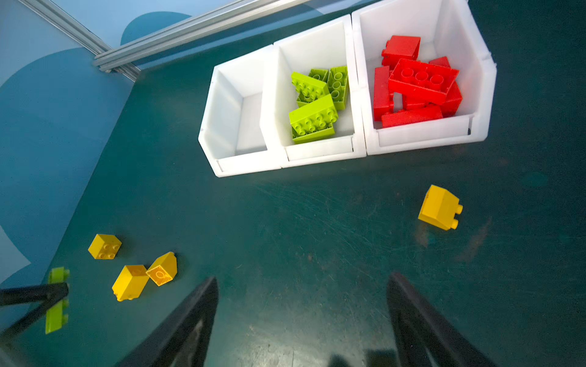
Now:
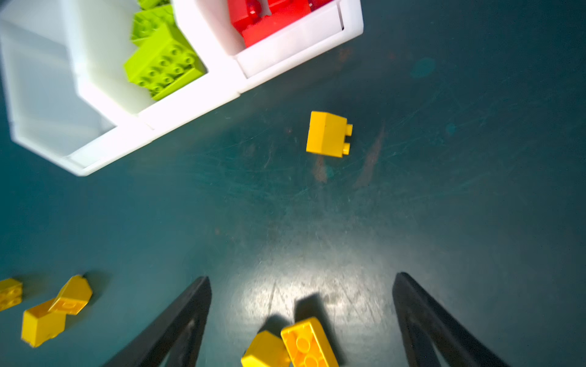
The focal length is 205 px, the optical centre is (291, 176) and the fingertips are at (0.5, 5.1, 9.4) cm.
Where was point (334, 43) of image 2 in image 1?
[457, 141]
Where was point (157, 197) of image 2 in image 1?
[265, 211]
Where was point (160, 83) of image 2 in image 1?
[305, 129]
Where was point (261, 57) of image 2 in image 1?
[396, 136]
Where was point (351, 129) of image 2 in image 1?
[461, 209]
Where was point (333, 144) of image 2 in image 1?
[445, 217]
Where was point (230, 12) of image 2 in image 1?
[374, 101]
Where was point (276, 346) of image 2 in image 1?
out of view
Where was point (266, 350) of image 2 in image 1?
out of view
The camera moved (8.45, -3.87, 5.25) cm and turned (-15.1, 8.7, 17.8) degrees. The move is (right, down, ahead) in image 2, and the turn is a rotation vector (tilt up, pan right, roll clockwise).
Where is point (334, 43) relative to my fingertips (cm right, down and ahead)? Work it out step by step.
Same point in image 1: (457, 141)
Lens distortion: small
Without the rotation = (457, 141) rotated by (15.1, -8.7, -17.8) degrees = (400, 42)
Shift in x = 400 − 334 = 66 px
Pixels from centre = 400 − 291 = 109 px
Depth = (focal length × move right − pixels from centre × move ahead) ÷ shift = (205 × 8.45 − 109 × 5.25) ÷ 66 = (1732.25 − 572.25) ÷ 66 = 1160 ÷ 66 = 17.6 cm
Right of the camera ≈ 3.6 cm
Down from the camera ≈ -10.6 cm
From the fingertips = (right, down, depth) − fingertips = (3.6, -10.6, 17.6) − (0.5, 5.1, 9.4) = (3.1, -15.7, 8.2) cm
Would closing now pinch that exact spot? no
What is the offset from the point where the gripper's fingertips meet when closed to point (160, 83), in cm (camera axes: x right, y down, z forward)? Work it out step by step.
Same point in image 1: (305, 129)
Lens distortion: small
Without the rotation = (305, 129) rotated by (15.1, -8.7, -17.8) degrees = (248, 70)
Shift in x = 248 − 160 = 88 px
Pixels from centre = 248 − 291 = -43 px
Depth = (focal length × move right − pixels from centre × move ahead) ÷ shift = (205 × 8.45 − (-43) × 5.25) ÷ 88 = (1732.25 − (-225.75)) ÷ 88 = 1958 ÷ 88 = 22.2 cm
Right of the camera ≈ -14.2 cm
Down from the camera ≈ -9.4 cm
From the fingertips = (right, down, depth) − fingertips = (-14.2, -9.4, 22.2) − (0.5, 5.1, 9.4) = (-14.7, -14.5, 12.8) cm
Would closing now pinch that exact spot? no
